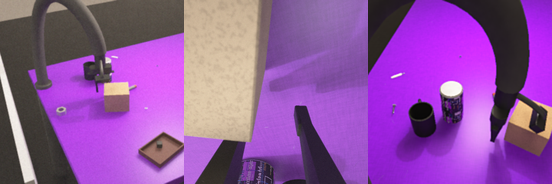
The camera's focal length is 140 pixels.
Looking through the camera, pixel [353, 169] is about 22.2 centimetres away.
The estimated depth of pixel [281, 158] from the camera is 21.0 centimetres.
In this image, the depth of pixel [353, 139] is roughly 18.8 centimetres.
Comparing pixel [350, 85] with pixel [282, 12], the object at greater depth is pixel [350, 85].
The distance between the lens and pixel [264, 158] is 21.1 centimetres.
